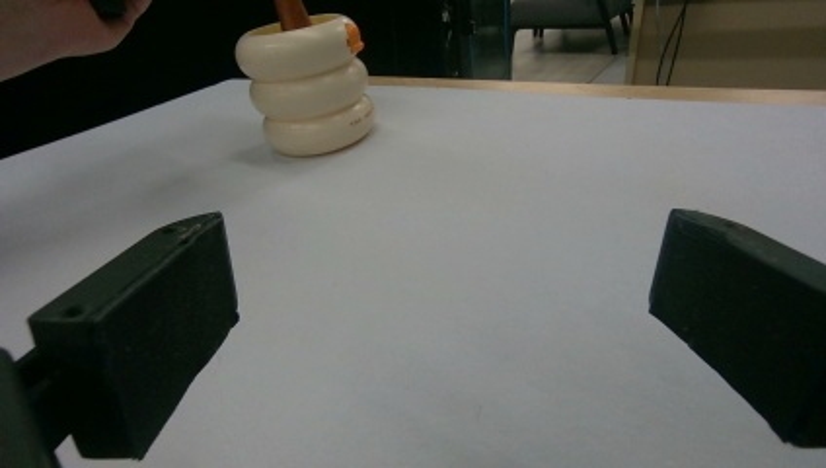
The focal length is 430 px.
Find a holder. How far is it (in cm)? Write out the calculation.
Location: (306, 82)
Opposite edges: (295, 29), (318, 154)
Apparent size = sqrt((318 - 295)^2 + (154 - 29)^2) = 127 px
Actual size: about 9.6 cm
Depth = focal length * actual size / apparent size = 430 * 9.6 / 127 = 32.5 cm
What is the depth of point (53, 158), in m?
0.471
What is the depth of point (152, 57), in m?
0.785
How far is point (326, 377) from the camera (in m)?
0.174
